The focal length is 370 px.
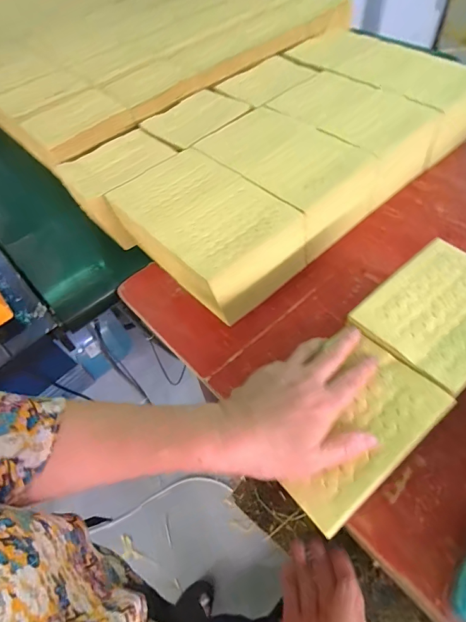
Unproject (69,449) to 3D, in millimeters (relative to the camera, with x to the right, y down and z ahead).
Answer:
(-124, 105, 286)

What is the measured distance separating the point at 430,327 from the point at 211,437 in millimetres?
242

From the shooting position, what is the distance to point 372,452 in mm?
312

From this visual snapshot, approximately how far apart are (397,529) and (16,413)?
36.9cm

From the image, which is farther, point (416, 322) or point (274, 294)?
point (274, 294)

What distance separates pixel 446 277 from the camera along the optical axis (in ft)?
1.329

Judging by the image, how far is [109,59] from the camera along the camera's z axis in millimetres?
799

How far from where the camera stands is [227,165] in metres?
0.555

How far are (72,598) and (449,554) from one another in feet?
1.098

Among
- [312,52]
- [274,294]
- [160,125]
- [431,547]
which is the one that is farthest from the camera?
[312,52]

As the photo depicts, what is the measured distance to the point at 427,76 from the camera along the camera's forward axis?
671 millimetres

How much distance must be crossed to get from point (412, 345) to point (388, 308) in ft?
0.150

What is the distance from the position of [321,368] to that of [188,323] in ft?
0.846

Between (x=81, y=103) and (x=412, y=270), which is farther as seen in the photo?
(x=81, y=103)

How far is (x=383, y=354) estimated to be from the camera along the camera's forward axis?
36.4cm

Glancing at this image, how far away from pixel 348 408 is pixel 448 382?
0.302 feet

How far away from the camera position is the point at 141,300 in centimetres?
58.0

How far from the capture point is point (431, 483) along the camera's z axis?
395mm

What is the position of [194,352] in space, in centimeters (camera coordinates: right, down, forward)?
(-5.4, 5.7, 52.0)

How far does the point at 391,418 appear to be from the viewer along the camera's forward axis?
0.325m

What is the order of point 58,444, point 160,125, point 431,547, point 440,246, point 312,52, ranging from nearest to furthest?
point 58,444 → point 431,547 → point 440,246 → point 160,125 → point 312,52

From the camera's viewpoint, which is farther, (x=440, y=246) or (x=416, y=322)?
(x=440, y=246)

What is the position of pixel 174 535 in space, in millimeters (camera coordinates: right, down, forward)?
(-178, 682, 1143)
